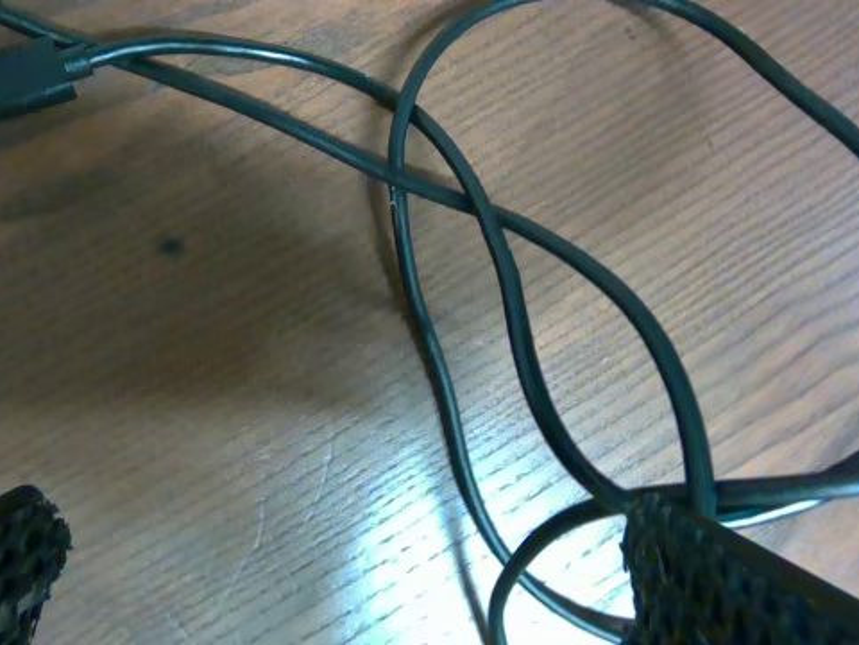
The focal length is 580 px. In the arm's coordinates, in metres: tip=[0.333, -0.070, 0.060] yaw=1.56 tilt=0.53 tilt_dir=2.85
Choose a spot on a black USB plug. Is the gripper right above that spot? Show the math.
Black USB plug: at (6, 83)
Spot straight below the gripper: (305, 455)
Offset right in the picture ≈ -0.078 m
Offset up in the picture ≈ 0.096 m
Picture right, in the arm's axes = (cos(yaw), sin(yaw)) = (cos(1.56), sin(1.56)) = (0.011, 1.000)
Picture up, in the arm's axes = (-sin(yaw), cos(yaw)) = (-1.000, 0.011)
Move = offset right × picture right + offset up × picture up = -0.078 × (0.011, 1.000) + 0.096 × (-1.000, 0.011) = (-0.097, -0.077) m
Goal = tip + move = (0.333, -0.070) + (-0.097, -0.077) = (0.236, -0.147) m
Distance to move = √((-0.097)² + (-0.077)²) = 0.124 m
Lined up (within 0.02 m)? 0.124 ≥ 0.02, so no
